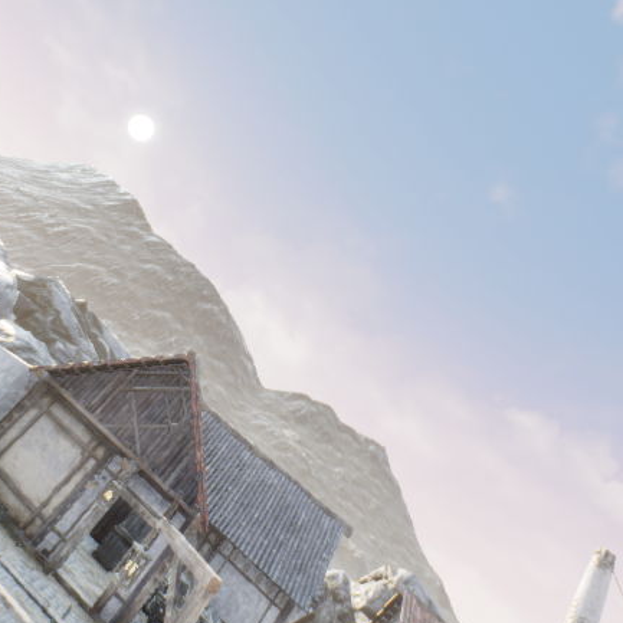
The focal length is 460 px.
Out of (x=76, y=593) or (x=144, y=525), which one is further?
(x=144, y=525)

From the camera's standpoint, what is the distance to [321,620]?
25029 millimetres

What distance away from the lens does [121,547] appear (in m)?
15.0

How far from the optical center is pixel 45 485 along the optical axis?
38.2ft

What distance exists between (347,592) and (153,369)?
20.4 metres

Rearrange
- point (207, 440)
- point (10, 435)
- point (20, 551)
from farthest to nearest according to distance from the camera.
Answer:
1. point (207, 440)
2. point (10, 435)
3. point (20, 551)

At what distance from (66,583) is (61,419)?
3.81 meters

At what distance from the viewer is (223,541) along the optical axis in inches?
665

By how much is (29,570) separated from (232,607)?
8.11 m

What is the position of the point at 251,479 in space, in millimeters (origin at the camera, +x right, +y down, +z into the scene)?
(-2516, 6406, 18449)

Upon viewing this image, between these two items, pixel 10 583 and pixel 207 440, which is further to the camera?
pixel 207 440

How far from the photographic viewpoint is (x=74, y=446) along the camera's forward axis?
1206 centimetres

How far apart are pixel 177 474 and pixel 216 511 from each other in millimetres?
5217

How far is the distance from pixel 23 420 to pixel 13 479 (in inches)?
57.1

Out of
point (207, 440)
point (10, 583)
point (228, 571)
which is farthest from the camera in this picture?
point (207, 440)

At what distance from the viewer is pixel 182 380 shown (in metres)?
12.9

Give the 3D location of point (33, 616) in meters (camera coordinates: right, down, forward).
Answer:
(-5.40, 5.81, 8.90)

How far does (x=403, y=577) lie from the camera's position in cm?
2739

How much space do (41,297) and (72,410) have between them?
20.4 m

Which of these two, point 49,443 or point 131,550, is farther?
point 49,443

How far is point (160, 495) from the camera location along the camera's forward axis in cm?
1216

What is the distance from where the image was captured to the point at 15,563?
9.99 metres

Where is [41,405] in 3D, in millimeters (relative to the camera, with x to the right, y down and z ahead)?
(-7523, 2562, 12178)
